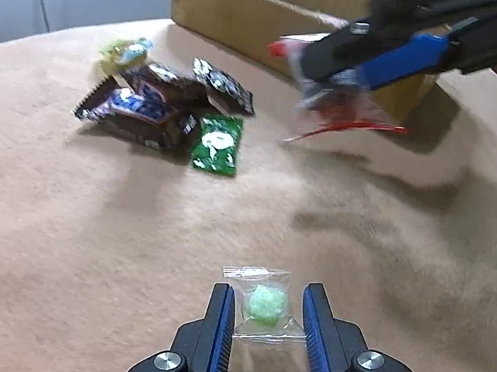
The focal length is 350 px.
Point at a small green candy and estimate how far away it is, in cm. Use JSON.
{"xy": [267, 304], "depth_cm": 11.6}
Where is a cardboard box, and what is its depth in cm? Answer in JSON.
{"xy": [241, 3], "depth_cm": 24.8}
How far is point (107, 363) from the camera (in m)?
0.117
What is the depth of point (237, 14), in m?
0.260
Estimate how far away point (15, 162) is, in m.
0.171
